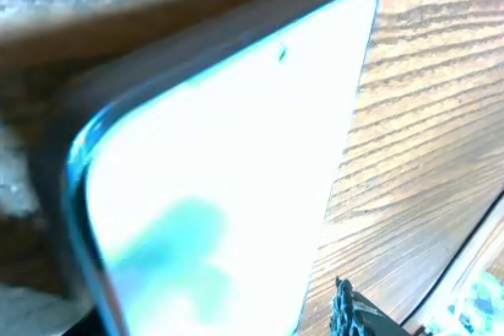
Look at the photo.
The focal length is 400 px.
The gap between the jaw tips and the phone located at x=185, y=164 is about 4.7 cm.
